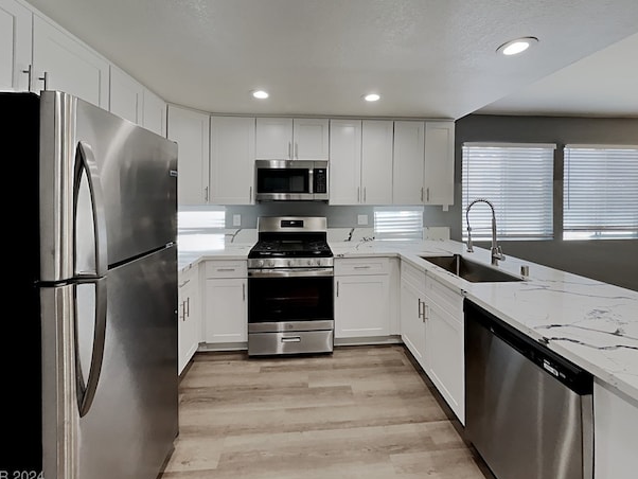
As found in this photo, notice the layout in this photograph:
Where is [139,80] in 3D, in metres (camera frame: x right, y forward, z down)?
(-1.32, 2.56, -1.17)

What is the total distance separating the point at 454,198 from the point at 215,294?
2.84 meters

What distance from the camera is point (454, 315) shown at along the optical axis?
206 cm

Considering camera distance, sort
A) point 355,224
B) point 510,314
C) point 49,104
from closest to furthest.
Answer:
point 49,104, point 510,314, point 355,224

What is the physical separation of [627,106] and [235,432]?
4986 mm

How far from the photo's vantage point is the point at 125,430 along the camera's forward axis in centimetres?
132

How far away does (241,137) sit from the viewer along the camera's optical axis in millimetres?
3544

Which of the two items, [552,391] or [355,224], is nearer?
[552,391]

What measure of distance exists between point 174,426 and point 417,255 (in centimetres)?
220

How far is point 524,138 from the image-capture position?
4144 mm

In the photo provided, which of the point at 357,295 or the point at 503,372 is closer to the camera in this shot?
the point at 503,372

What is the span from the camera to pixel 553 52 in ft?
6.77

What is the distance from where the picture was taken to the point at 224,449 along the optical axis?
6.44ft

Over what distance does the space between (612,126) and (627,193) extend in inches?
33.4

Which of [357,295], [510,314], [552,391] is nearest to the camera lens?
[552,391]

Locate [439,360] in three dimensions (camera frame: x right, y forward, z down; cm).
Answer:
(80, 232, 80)

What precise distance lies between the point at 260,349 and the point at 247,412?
2.74 ft

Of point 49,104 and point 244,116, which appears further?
point 244,116

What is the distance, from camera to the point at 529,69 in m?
2.33

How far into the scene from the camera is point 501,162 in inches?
163

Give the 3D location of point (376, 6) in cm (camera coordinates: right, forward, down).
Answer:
(26, 159, -106)

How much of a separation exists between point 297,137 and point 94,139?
104 inches

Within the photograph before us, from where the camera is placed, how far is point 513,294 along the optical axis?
1756 mm
